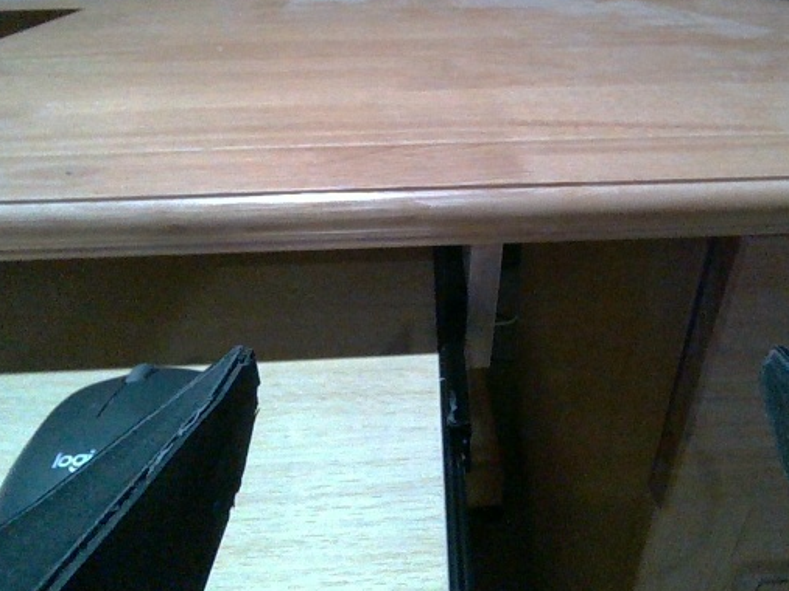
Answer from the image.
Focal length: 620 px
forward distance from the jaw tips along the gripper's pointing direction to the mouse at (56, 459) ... 5.4 centimeters
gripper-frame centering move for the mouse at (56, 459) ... left by 13.2 centimeters and down by 8.7 centimeters
